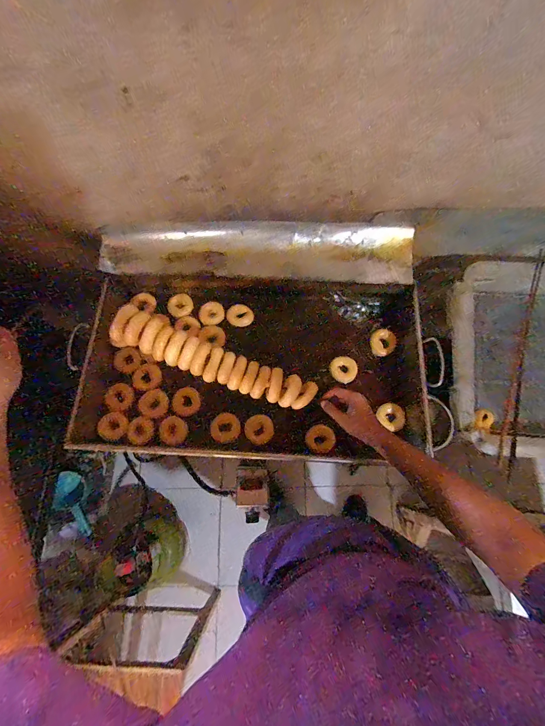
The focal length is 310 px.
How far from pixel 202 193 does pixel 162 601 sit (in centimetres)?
148.4

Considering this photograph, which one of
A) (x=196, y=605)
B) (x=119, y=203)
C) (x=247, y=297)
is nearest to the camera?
(x=119, y=203)

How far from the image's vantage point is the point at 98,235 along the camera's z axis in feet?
2.685

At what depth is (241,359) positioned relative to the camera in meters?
0.688

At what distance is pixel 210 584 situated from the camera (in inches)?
53.85

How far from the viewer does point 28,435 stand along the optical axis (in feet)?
2.241

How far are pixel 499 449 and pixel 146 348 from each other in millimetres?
833

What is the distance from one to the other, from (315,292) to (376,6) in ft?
1.819

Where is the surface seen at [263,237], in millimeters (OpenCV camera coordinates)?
(-24, -340, 843)

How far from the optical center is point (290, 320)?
94.4 cm

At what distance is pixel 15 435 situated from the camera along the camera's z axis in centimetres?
66.1

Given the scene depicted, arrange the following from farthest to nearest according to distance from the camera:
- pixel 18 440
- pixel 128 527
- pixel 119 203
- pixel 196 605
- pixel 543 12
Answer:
pixel 196 605, pixel 128 527, pixel 119 203, pixel 18 440, pixel 543 12

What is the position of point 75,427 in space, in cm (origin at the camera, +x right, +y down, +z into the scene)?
(-48.7, 16.0, 76.6)

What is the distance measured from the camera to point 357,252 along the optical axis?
2.791 ft

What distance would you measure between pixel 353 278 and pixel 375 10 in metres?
0.503

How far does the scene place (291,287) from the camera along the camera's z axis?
2.999 ft

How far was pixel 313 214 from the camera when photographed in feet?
2.612

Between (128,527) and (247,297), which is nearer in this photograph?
(247,297)

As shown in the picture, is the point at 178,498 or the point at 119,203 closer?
the point at 119,203

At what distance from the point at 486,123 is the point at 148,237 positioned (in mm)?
788

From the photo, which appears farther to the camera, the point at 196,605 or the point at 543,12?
the point at 196,605

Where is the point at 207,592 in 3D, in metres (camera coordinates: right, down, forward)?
(-0.283, 1.003, 1.354)

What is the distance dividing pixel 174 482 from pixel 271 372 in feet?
3.527
